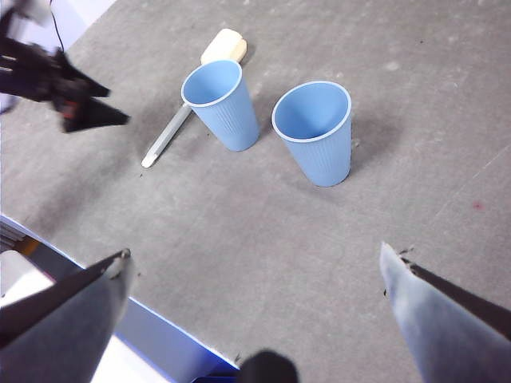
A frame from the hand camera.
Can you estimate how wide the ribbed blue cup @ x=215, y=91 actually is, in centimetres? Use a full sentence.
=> The breadth of the ribbed blue cup @ x=215, y=91 is about 7.0 centimeters.
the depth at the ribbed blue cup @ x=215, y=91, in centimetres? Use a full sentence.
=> The ribbed blue cup @ x=215, y=91 has a depth from the camera of 49.0 centimeters.
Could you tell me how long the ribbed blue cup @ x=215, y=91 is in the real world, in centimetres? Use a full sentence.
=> The actual length of the ribbed blue cup @ x=215, y=91 is close to 11.8 centimeters.
